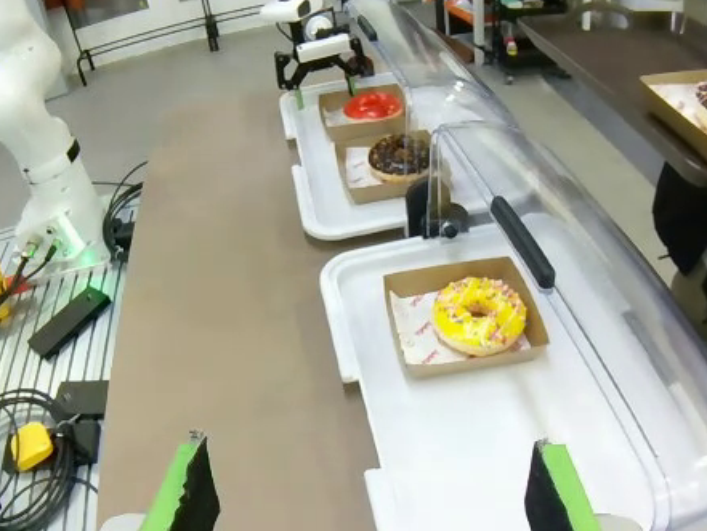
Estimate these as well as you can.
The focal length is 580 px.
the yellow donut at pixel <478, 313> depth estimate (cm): 57.3
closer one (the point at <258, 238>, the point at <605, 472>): point at <605, 472>
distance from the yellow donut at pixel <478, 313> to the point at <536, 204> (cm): 16.3
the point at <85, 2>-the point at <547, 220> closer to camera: point at <547, 220>
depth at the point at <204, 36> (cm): 411.1
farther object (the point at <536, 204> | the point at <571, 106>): point at <571, 106>
